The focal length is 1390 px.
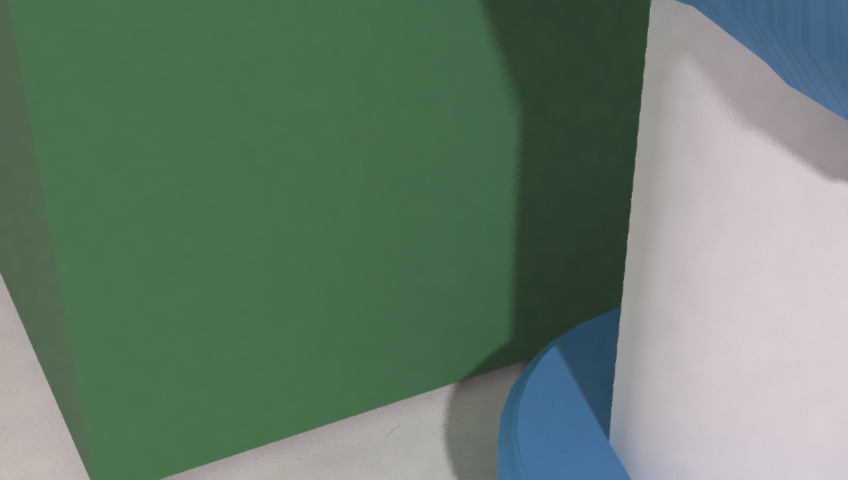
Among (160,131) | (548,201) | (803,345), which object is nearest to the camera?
(803,345)

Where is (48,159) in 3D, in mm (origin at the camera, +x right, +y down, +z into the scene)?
(-75, -16, 279)

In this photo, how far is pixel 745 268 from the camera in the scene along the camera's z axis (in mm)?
241

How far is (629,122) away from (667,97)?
0.105m

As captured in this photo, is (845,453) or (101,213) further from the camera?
(101,213)

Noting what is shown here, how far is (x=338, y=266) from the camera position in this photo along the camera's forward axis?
1.073 ft

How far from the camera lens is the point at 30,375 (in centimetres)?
37.3

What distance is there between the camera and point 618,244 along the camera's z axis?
1.204 ft

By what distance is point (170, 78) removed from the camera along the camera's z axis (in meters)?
0.282

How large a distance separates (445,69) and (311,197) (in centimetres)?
4.2

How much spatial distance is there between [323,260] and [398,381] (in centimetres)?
4.7

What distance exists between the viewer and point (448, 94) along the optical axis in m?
0.316

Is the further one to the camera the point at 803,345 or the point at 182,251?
the point at 182,251

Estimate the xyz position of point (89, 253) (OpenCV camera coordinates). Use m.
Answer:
(-0.071, 0.003, 0.294)

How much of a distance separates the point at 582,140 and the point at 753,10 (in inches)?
5.48

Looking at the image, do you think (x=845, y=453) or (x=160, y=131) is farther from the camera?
(x=160, y=131)

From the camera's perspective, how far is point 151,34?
0.275m

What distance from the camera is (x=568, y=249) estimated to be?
14.15 inches

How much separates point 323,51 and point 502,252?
0.080 metres

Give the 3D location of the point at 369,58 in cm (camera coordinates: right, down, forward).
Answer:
(-1.2, -3.9, 30.2)

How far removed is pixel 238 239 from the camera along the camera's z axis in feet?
1.017

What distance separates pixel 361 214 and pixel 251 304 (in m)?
0.033

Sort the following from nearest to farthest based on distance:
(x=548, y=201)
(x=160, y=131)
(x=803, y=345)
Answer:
(x=803, y=345) < (x=160, y=131) < (x=548, y=201)
